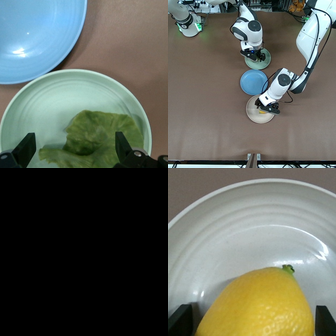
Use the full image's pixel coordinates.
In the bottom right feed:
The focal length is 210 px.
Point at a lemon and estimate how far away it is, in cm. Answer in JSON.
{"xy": [255, 317], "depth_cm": 10.2}
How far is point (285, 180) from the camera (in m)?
0.154
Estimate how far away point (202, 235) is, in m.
0.149
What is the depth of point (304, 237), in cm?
17.1
